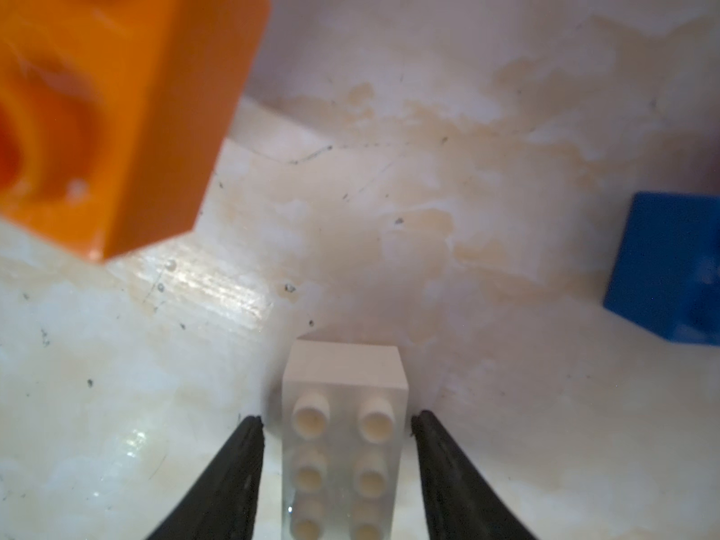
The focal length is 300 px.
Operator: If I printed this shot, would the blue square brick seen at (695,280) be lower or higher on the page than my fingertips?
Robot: higher
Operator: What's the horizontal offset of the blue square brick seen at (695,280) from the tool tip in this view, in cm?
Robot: 8.1 cm to the right
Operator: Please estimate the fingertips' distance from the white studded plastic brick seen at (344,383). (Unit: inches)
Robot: 1.1 in
